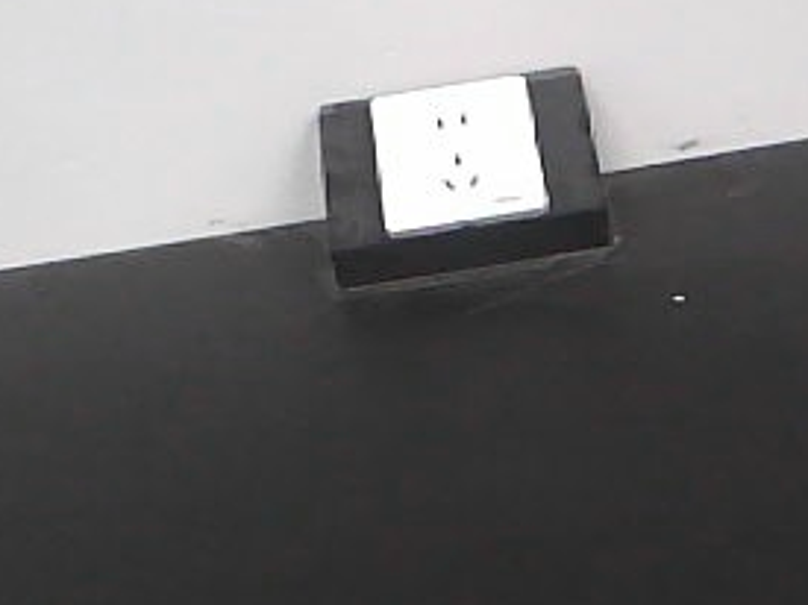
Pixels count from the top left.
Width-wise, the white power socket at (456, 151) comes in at 8.5 cm.
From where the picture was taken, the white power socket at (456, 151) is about 76.3 cm away.
